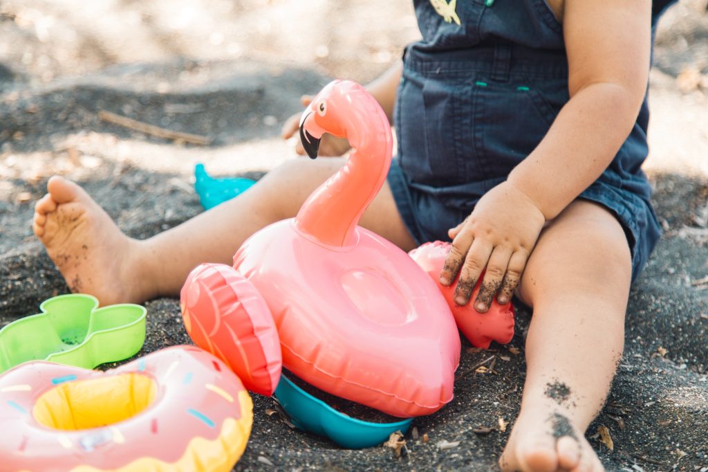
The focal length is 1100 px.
**Question:** Measure the plastic beach toy near (353, 279) for me, longest side. Give it in mm.
**Answer:** 231

**Question:** How wide does the plastic beach toy near (353, 279) measure? Give it in mm.
**Answer:** 165

**Question:** If I'm looking through this camera, how far away is the blue plastic toy near (332, 419)? Give it in mm.
**Answer:** 774

**Question:** Distance of the plastic beach toy near (353, 279) from the lens? Give it in mm.
**Answer:** 804

